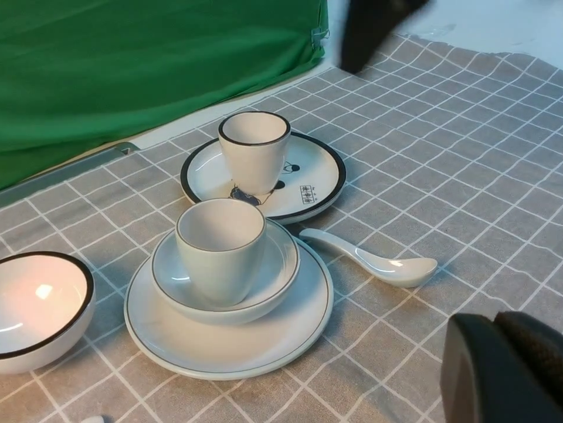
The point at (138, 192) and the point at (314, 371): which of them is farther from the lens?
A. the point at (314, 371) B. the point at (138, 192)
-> B
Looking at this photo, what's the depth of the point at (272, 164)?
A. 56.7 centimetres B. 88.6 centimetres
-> A
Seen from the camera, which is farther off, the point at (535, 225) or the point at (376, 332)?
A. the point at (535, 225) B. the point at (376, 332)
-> A
